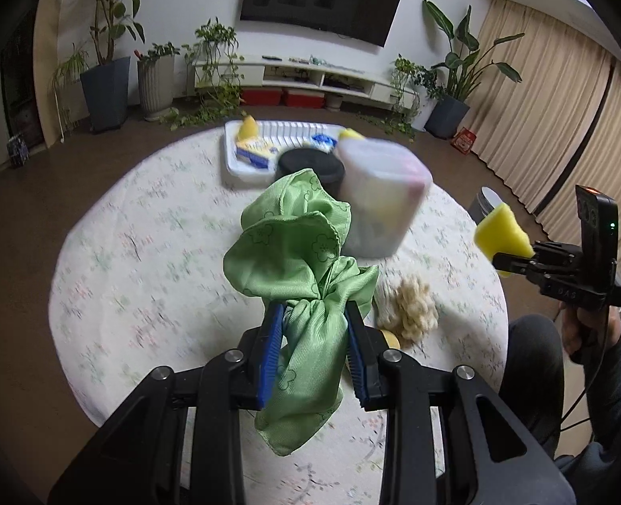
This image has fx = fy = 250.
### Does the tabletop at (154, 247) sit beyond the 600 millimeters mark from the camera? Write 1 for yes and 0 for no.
0

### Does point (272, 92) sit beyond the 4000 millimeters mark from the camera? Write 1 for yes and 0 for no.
0

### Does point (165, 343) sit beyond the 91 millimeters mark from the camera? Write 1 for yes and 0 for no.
1

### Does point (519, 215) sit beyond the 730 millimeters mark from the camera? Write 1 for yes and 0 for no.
1

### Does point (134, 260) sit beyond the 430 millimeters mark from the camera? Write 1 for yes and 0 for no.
0

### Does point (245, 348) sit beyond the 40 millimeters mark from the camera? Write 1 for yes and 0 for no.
1

